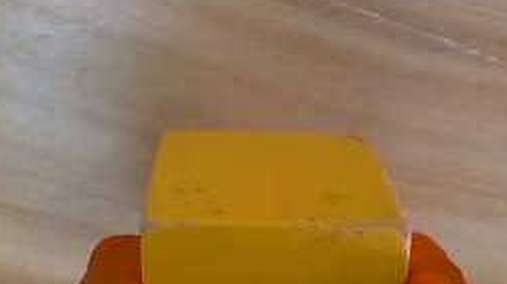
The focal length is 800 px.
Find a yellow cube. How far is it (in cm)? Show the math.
Position in the image: (276, 236)
Endpoints: (145, 281), (404, 281)
Size in pixels = 404 - 145 = 259 px
Physical size: about 4.0 cm
Distance from the camera = focal length * physical size / size in pixels = 800 * 4.0 / 259 = 12.4 cm
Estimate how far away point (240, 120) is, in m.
0.161
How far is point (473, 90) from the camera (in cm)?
16.0
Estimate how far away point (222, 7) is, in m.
0.151
